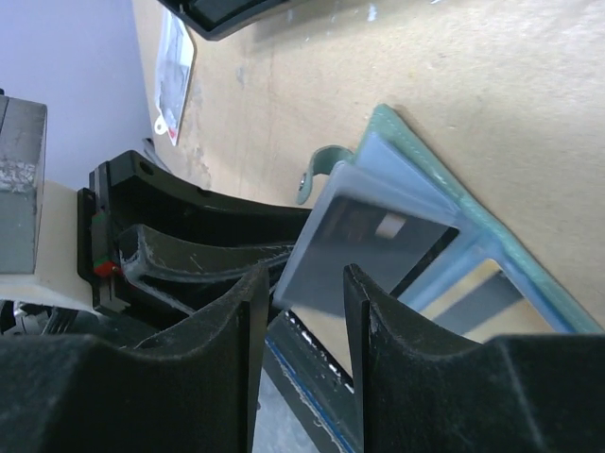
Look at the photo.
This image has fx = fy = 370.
Which of the spot at (37, 320) or the spot at (332, 410) is the shorter distance from the camera? The spot at (37, 320) sits closer.
Camera distance of the spot at (474, 263)? 154 millimetres, roughly.
What's the range from the camera to the spot at (299, 343)? Estimated at 326 millimetres.
Given the spot at (41, 101) and the spot at (578, 109), return the one farther from the camera. The spot at (41, 101) is further away.
Checking: how far is the spot at (449, 333) from my camera right now? I'd estimate 78 millimetres.
Now find how far the spot at (474, 263) is from the spot at (299, 343). I get 207 millimetres.
